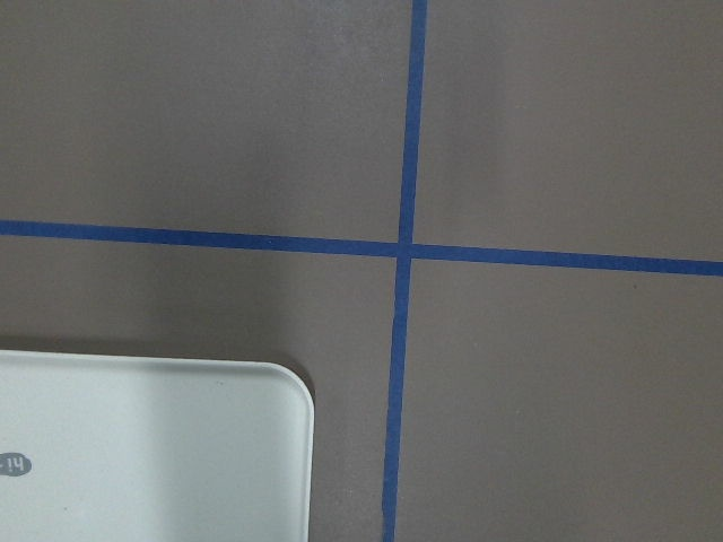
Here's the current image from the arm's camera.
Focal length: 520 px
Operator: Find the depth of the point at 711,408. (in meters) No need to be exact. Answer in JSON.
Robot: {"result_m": 0.37}
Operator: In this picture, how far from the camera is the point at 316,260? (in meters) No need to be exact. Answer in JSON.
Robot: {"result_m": 0.36}
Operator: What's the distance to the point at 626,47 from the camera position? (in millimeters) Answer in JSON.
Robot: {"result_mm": 364}
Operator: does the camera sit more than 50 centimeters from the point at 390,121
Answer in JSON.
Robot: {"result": false}
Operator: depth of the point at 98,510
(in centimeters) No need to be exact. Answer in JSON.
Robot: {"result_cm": 35}
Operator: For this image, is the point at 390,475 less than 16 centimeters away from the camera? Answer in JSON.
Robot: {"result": false}
